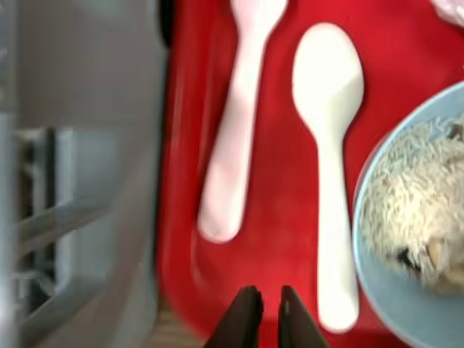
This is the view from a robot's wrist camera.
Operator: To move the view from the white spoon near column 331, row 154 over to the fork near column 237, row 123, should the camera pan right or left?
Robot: Left.
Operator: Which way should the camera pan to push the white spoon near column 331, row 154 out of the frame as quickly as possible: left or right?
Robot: Left.
